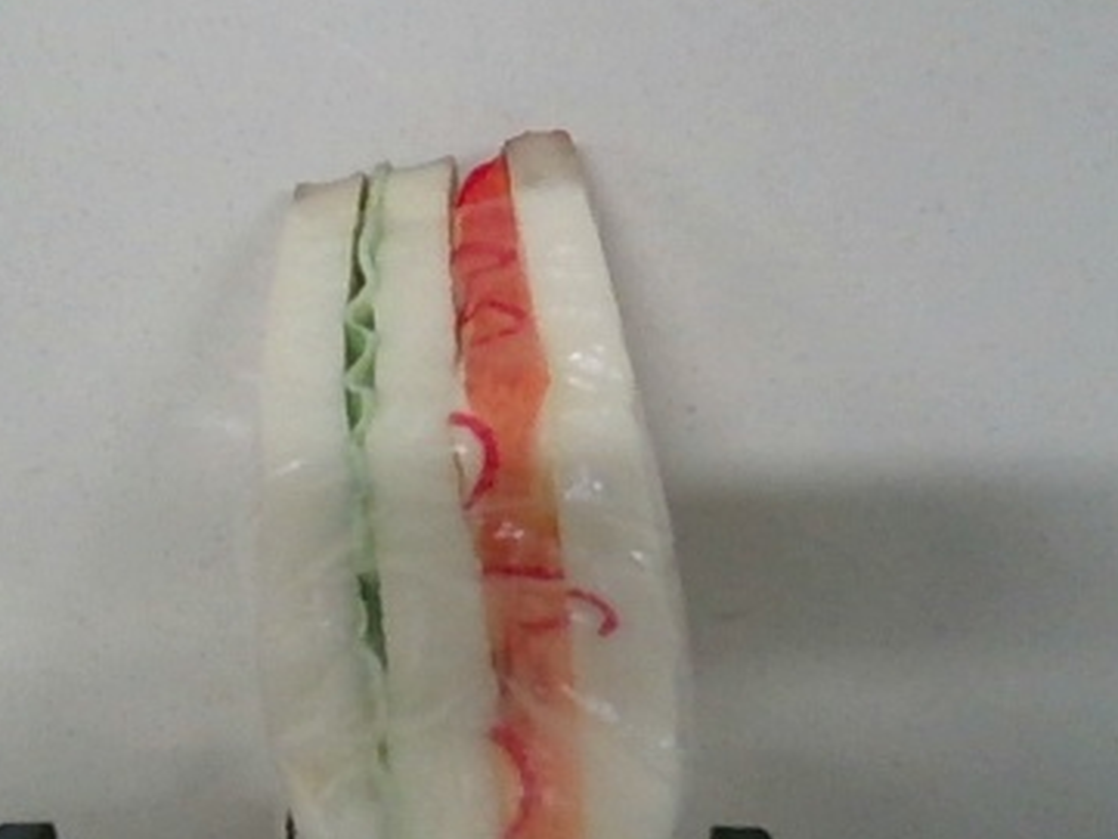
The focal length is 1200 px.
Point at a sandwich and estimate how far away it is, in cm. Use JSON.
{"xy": [459, 639], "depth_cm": 14.8}
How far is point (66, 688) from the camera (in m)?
0.213
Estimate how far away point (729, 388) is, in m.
0.202
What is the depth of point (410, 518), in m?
0.151
